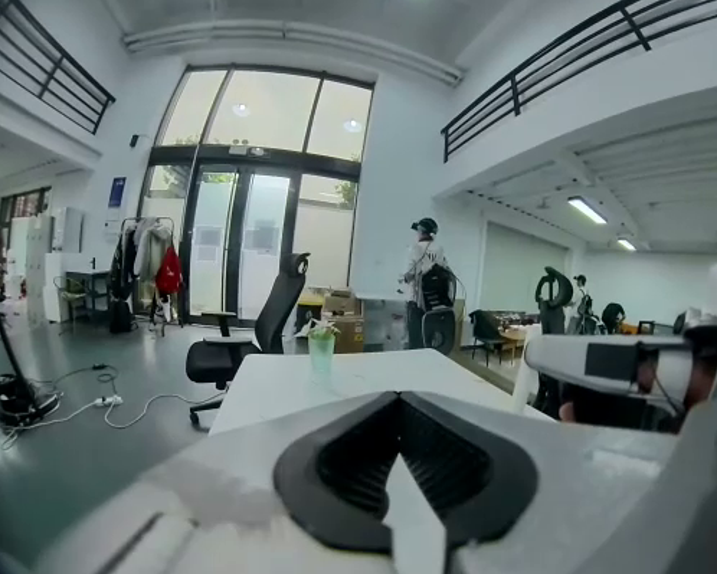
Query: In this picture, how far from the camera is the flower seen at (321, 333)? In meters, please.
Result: 0.623
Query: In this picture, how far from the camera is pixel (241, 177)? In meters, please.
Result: 2.882
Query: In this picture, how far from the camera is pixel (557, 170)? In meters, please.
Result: 1.727
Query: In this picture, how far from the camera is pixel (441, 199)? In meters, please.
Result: 3.087
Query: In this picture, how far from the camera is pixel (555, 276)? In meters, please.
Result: 0.643
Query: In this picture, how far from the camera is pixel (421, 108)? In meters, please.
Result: 2.852
